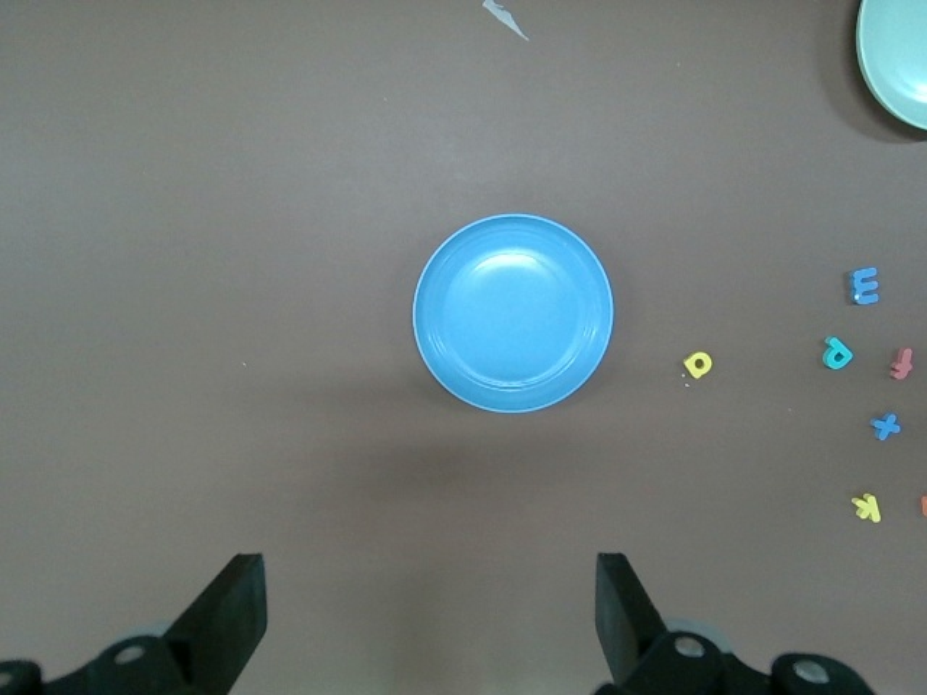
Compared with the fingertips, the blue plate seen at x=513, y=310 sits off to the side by 0.056 metres right.
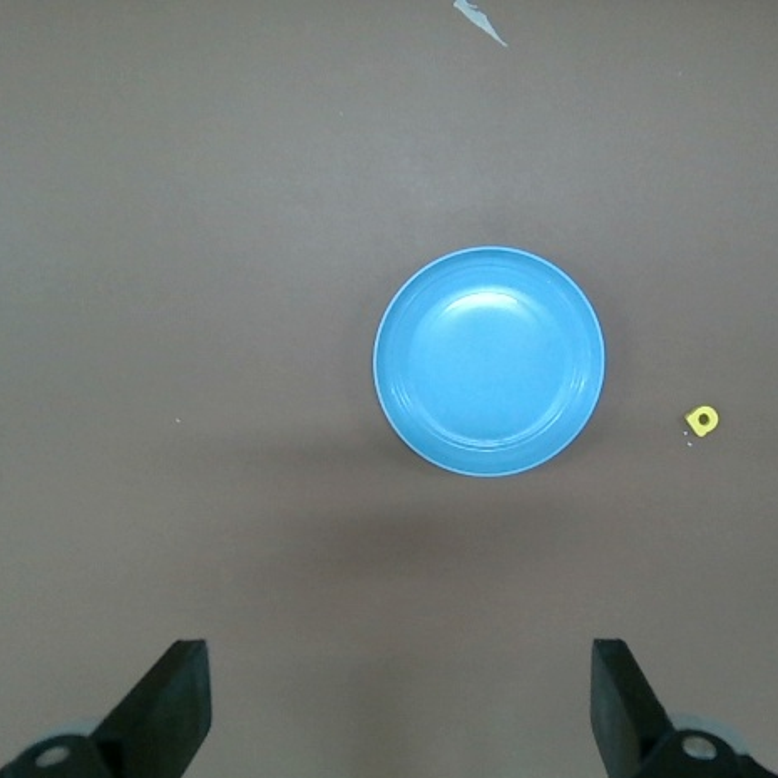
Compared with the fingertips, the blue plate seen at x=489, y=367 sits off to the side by 0.050 metres right.
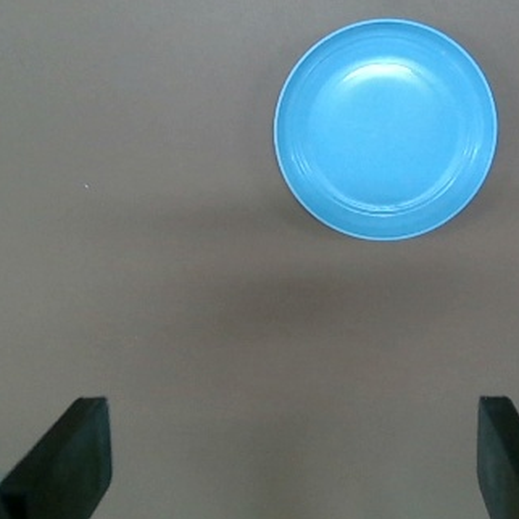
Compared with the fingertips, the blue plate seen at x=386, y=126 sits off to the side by 0.056 metres right.
